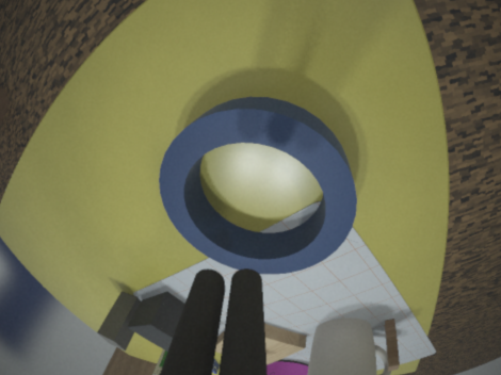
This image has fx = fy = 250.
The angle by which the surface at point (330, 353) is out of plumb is 2 deg.
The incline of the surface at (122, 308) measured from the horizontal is 90 deg.
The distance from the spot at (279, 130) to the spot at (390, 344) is 0.233 m.
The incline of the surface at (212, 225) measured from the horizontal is 90 deg.
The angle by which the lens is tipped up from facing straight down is 36 deg.
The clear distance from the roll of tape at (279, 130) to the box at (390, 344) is 0.150 m.
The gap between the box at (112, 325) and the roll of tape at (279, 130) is 0.205 m.
